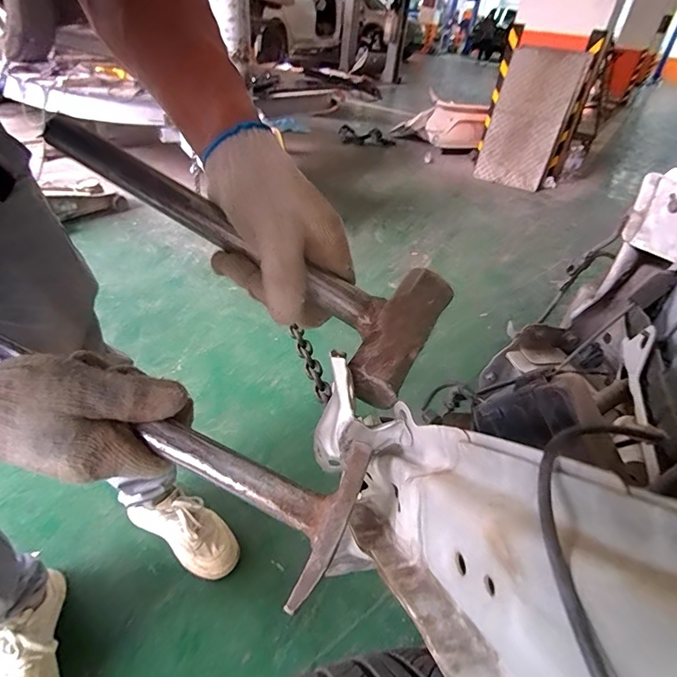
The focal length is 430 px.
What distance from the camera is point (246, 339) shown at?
151.0cm

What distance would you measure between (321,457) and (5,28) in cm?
278.3

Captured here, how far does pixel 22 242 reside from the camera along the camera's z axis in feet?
1.60

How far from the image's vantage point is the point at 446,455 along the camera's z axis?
0.820ft

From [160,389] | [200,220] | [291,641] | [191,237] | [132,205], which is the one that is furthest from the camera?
[132,205]

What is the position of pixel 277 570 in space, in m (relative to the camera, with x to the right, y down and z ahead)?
(-0.121, 0.462, 0.863)

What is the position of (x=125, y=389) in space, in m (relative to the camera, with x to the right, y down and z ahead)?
(-0.131, 0.031, 0.266)

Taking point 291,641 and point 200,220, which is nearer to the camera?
point 200,220

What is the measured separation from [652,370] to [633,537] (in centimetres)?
31.6

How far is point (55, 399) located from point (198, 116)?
0.690ft

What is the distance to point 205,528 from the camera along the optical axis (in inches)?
33.70

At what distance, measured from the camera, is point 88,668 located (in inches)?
28.71

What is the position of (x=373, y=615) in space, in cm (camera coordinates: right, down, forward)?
(6.5, 52.2, 81.5)

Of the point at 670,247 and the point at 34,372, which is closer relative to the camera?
the point at 34,372

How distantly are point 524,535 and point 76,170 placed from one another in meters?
2.64

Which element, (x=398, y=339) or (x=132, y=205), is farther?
(x=132, y=205)

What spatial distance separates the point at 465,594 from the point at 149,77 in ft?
1.30

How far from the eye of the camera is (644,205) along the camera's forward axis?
1.590 ft

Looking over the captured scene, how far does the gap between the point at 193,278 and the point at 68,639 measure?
4.200 ft

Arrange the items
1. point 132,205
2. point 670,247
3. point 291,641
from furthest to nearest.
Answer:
1. point 132,205
2. point 291,641
3. point 670,247

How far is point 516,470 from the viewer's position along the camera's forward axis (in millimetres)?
187

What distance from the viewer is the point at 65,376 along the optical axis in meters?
0.25

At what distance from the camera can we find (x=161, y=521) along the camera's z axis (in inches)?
34.88
